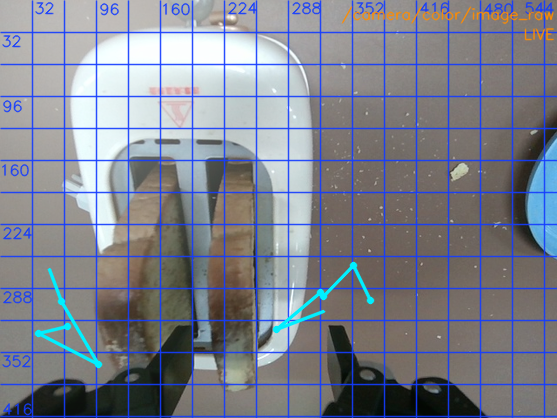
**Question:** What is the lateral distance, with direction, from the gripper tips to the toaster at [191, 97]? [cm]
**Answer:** Left: 3.3 cm

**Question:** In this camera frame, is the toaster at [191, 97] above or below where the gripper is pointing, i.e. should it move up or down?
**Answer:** Up

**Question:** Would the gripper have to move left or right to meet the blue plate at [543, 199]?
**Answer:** Right

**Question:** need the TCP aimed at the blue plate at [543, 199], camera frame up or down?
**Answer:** Up

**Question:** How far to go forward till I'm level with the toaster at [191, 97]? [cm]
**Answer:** 0.6 cm

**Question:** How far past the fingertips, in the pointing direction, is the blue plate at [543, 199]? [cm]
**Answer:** 18.3 cm

